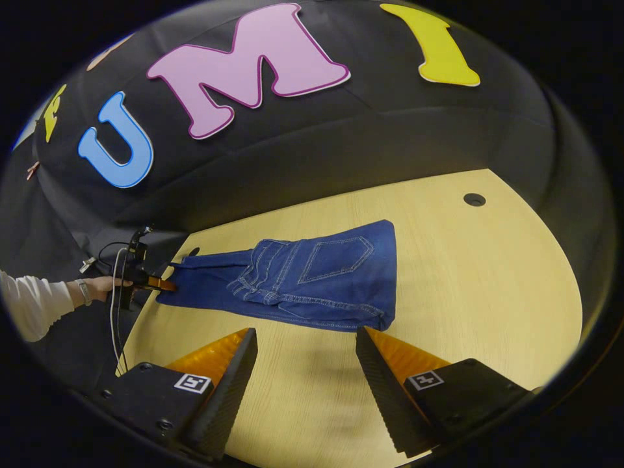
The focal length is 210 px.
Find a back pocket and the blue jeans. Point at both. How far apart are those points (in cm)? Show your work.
Back pocket: pixel (340, 255), depth: about 36.7 cm
Blue jeans: pixel (316, 283), depth: about 34.0 cm
Difference in the image plane: about 6.7 cm
Depth difference = 36.7 - 34.0 = 2.7 cm
Distance = sqrt(difference in the image plane^2 + depth difference^2) = sqrt(6.7^2 + 2.7^2) = 7.2 cm
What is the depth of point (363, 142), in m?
0.397
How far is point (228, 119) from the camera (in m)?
0.359
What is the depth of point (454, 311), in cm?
22.0
